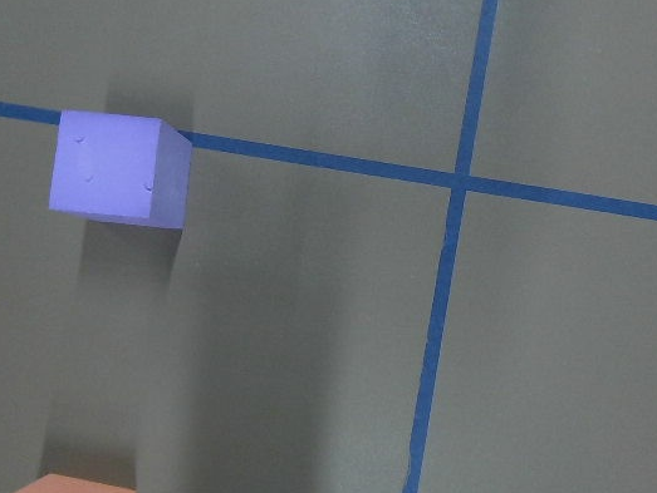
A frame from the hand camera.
From where this photo was taken, how far away is pixel (436, 162) (centimeters)?
Answer:
Estimated at 39 cm.
Estimate how far from the lens pixel (465, 448) is. (in centimeters)
Answer:
Roughly 38 cm from the viewpoint.
Depth estimate for pixel (258, 445), please. (in centimeters)
Answer:
39 cm.
I'd like the distance from the camera to pixel (564, 69). (in centimeters)
Answer:
The camera is 39 cm from pixel (564, 69).
Compute the depth of pixel (547, 84) in camera coordinates. (in centimeters)
Answer:
39 cm from the camera.
Guess how far pixel (187, 355) is from the lens. (in centimeters)
Answer:
Around 39 cm.
Is pixel (308, 185) more distant from the camera than 20 cm? Yes or no?
Answer:
Yes.
